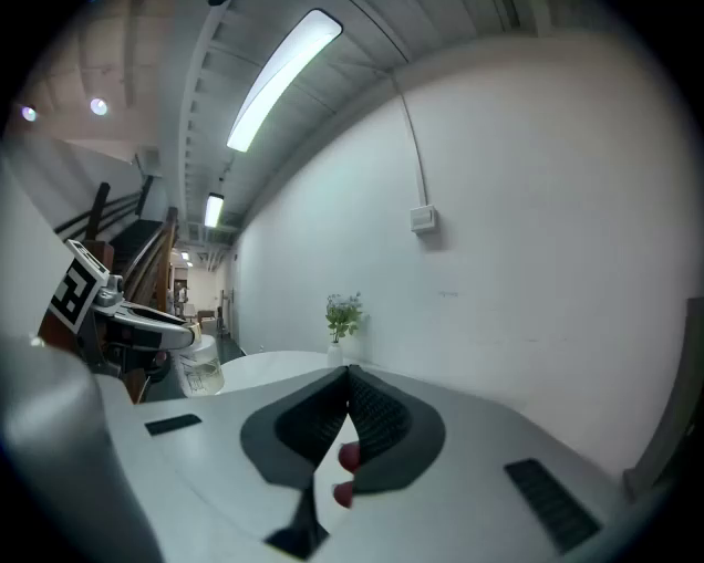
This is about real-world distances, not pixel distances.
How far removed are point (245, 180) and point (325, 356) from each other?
2.350 m

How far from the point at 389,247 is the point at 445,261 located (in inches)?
9.12

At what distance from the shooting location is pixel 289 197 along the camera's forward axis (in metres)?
1.358

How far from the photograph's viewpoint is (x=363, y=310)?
2.397ft

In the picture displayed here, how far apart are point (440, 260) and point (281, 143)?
1828mm

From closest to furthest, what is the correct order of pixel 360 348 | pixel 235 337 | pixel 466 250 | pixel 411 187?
pixel 466 250, pixel 411 187, pixel 360 348, pixel 235 337

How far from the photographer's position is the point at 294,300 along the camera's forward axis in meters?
1.147

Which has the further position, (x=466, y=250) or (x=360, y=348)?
(x=360, y=348)

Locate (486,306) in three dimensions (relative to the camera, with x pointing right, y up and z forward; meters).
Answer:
(0.398, -0.075, 0.415)

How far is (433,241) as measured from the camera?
54.1 centimetres

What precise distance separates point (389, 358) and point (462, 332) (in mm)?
299

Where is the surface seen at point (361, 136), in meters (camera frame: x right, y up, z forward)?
(0.055, 0.855, 0.805)

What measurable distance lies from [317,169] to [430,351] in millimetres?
1318

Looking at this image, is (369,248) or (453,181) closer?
(453,181)

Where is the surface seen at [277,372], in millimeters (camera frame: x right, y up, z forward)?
(-301, -366, 595)

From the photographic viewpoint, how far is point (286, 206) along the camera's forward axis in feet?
4.570

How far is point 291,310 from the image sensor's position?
1.178 m

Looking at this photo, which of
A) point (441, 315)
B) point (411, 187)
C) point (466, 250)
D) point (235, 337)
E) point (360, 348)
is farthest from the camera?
point (235, 337)

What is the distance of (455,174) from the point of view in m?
0.481

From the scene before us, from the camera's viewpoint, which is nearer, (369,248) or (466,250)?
(466,250)

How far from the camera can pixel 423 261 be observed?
562 millimetres

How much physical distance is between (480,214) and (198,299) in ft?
16.537

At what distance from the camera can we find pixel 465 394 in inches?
16.20
